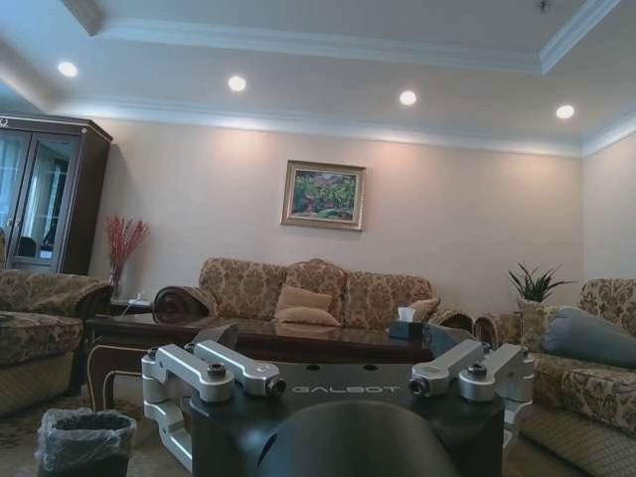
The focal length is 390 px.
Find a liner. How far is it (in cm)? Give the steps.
Location: (84, 437)
Edges: (38, 440), (132, 440)
Size in pixels = 132 - 38 = 94 px
True size ≈ 23.6 cm
Distance = focal length · true size / size in pixels = 390 · 23.6 / 94 = 97.9 cm
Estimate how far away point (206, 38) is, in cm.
297.4
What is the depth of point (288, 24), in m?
2.879
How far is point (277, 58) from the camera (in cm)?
308.1
